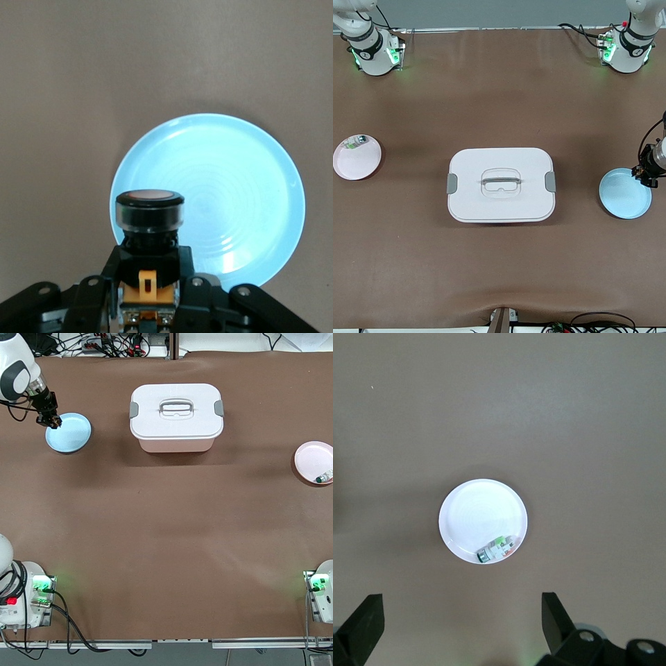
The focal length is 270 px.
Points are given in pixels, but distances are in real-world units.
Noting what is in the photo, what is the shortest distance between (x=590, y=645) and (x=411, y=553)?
538mm

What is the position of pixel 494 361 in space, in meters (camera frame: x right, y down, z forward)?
(-0.009, -0.264, 0.511)

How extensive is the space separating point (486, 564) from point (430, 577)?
0.424 feet

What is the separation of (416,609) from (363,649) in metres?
0.542

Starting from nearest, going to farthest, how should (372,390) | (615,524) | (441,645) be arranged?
(372,390)
(615,524)
(441,645)

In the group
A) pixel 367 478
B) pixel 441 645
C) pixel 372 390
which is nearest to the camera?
pixel 372 390

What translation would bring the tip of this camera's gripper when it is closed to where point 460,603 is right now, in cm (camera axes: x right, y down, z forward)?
(-6.8, 17.9, 45.1)

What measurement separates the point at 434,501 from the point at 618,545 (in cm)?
41.2

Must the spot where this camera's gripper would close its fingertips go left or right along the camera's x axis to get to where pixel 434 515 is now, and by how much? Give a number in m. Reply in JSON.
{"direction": "left", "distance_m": 0.117}

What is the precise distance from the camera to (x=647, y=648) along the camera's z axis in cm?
9.7

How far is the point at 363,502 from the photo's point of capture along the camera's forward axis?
0.553 meters

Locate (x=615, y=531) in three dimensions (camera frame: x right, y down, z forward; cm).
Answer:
(24.8, 6.8, 59.6)

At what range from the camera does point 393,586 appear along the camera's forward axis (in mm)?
597

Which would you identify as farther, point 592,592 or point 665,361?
point 592,592

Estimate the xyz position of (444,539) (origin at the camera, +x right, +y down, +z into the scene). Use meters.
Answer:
(-0.116, 0.084, 0.561)

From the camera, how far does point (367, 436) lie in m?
0.526

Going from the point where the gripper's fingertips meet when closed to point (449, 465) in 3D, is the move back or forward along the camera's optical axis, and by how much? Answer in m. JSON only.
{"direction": "forward", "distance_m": 0.386}

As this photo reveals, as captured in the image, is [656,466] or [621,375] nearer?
[621,375]

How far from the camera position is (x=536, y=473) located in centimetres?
56.1

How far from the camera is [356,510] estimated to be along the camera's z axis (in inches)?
21.90

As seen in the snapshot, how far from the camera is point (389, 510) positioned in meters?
0.560

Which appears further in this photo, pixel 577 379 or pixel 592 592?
pixel 592 592

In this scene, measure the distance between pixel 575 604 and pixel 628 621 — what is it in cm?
13.5

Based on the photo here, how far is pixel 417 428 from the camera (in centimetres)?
52.9

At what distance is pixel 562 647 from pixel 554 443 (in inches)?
19.18

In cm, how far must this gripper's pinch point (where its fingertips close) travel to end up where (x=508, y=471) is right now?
41.4

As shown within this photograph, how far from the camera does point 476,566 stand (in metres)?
0.596
